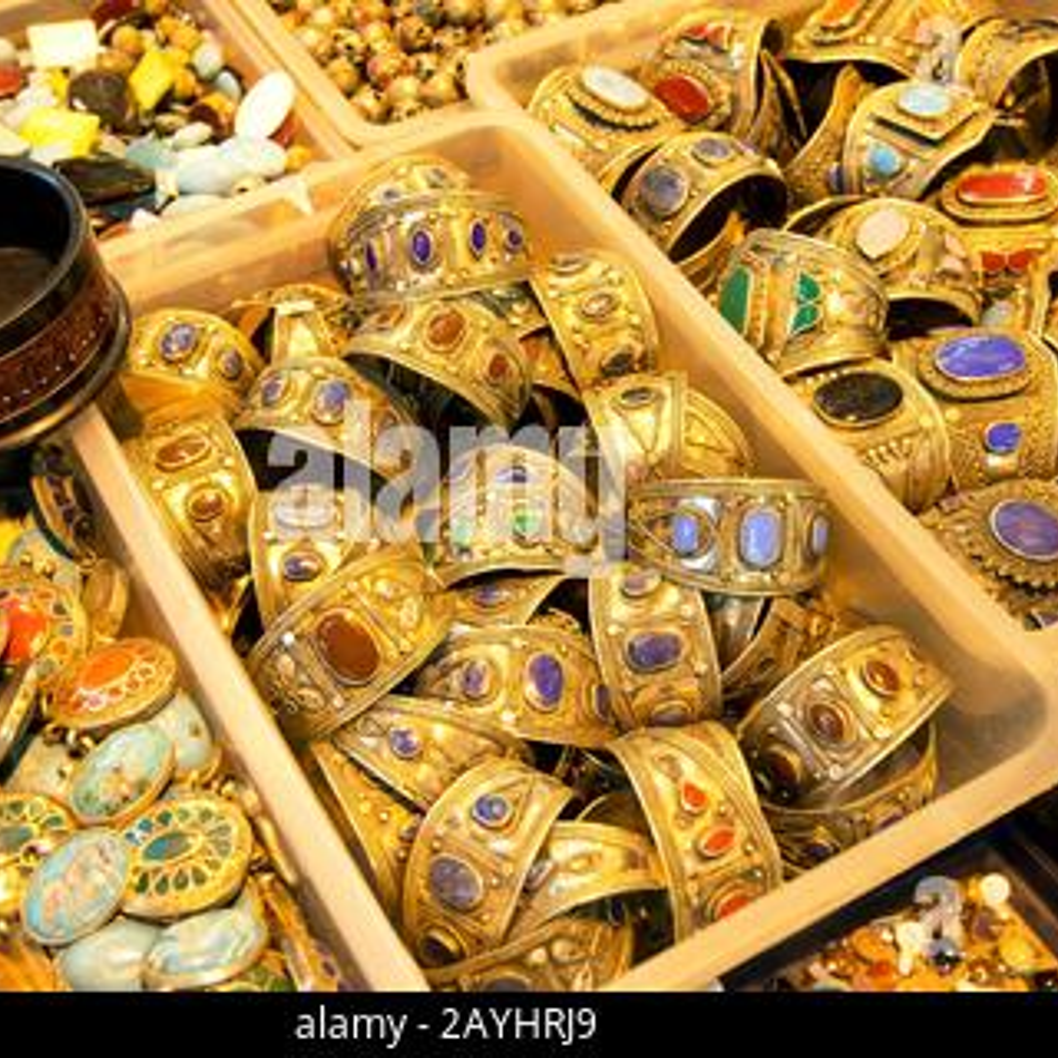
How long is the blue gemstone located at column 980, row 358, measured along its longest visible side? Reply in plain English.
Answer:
At its longest, the blue gemstone located at column 980, row 358 measures roughly 2.9 cm.
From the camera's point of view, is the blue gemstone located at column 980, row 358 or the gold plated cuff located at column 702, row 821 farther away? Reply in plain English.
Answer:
Ranking the gold plated cuff located at column 702, row 821 and the blue gemstone located at column 980, row 358 by depth, the farther comes out as the blue gemstone.
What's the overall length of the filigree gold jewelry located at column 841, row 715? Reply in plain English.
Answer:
The maximum extent of the filigree gold jewelry located at column 841, row 715 is roughly 6.0 cm.
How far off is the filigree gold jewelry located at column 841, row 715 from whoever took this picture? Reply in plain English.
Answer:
The filigree gold jewelry located at column 841, row 715 has a depth from the camera of 60.9 cm.
